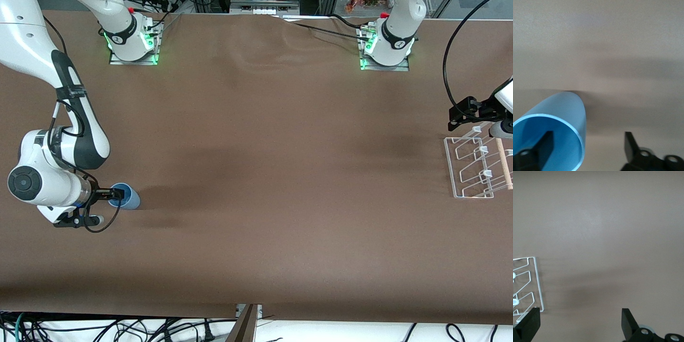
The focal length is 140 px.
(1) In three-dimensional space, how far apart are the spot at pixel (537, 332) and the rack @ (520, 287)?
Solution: 20.8 cm
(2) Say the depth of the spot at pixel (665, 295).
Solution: 59.2 cm
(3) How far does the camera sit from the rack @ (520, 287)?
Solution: 55.2 cm
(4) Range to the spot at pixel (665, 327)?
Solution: 60.8 cm
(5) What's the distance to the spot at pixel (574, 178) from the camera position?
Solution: 51.0 cm
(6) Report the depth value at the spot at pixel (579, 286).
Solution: 56.0 cm
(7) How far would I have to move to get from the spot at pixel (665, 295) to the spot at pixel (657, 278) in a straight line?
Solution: 8.7 cm
